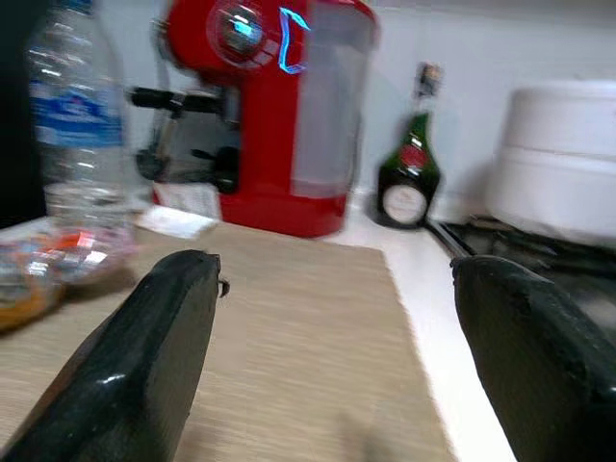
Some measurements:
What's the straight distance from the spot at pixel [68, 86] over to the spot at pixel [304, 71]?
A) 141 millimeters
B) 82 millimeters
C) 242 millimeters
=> C) 242 millimeters
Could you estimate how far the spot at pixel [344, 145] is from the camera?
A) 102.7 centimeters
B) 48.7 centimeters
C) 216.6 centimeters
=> B) 48.7 centimeters
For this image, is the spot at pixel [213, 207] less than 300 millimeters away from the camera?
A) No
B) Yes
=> A) No
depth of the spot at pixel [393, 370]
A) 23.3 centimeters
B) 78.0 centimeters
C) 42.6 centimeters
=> A) 23.3 centimeters
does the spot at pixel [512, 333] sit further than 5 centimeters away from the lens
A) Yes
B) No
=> A) Yes
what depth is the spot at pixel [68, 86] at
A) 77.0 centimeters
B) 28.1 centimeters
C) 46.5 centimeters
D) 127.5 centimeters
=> B) 28.1 centimeters
